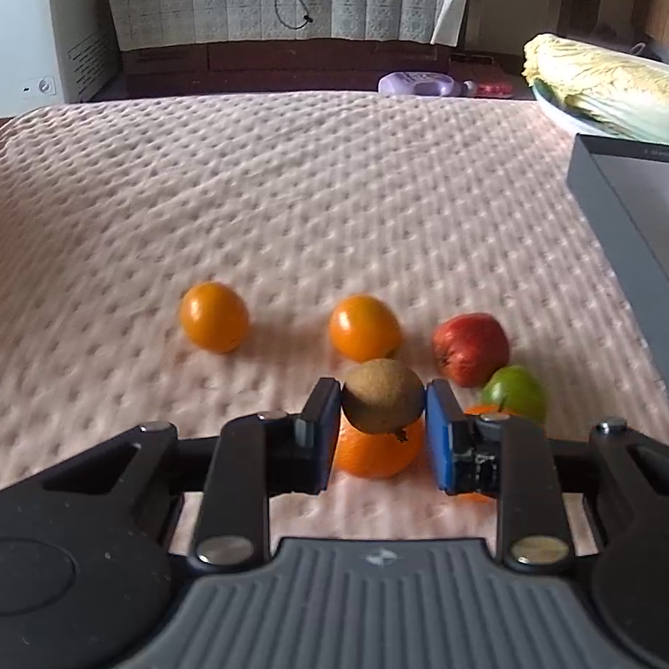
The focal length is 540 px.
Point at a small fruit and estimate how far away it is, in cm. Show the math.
Position in the image: (470, 346)
Edge pixels: (437, 366), (504, 333)
Apparent size = √((504 - 437)² + (366 - 333)²) = 75 px
Actual size ≈ 3.4 cm
Depth = focal length · actual size / apparent size = 540 · 3.4 / 75 = 24.5 cm
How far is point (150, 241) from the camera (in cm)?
31.7
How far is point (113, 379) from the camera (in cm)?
22.9
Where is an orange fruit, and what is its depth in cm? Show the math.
Position in the image: (212, 314)
Edge pixels: (187, 291), (239, 343)
Apparent size = √((239 - 187)² + (343 - 291)²) = 74 px
Actual size ≈ 3.5 cm
Depth = focal length · actual size / apparent size = 540 · 3.5 / 74 = 25.5 cm
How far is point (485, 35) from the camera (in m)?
2.048
